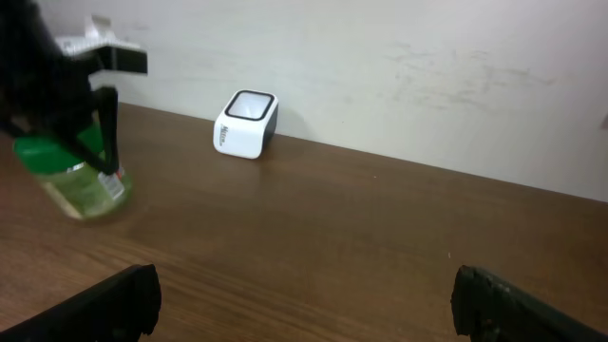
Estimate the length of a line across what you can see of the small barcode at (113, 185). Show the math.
Physical size ≈ 2.5 cm
Edge pixels: (105, 174), (120, 195)
Size in pixels = √((120 - 105)² + (195 - 174)²) = 26 px
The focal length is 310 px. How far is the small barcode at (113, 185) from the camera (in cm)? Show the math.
Distance = focal length × physical size / size in pixels = 310 × 2.5 / 26 = 29.8 cm
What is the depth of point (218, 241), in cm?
35.5
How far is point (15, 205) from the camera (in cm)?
37.1
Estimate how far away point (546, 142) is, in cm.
53.5
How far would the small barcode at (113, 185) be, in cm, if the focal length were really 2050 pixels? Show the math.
Distance = focal length × physical size / size in pixels = 2050 × 2.5 / 26 = 197.1 cm
